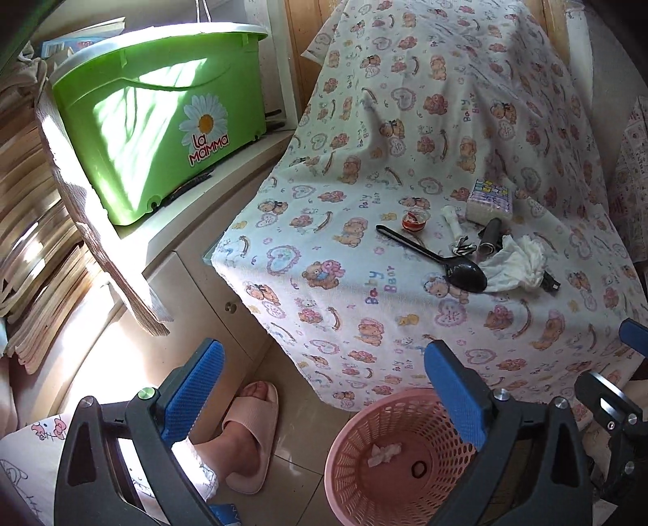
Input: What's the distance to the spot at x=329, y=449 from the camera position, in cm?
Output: 42.4cm
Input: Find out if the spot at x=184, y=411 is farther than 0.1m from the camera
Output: Nope
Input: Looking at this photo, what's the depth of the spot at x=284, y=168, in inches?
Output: 14.8in
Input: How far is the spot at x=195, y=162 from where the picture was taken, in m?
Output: 0.342m
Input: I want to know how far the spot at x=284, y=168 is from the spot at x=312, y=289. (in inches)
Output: 10.1in
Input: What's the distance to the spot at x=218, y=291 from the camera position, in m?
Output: 0.392m
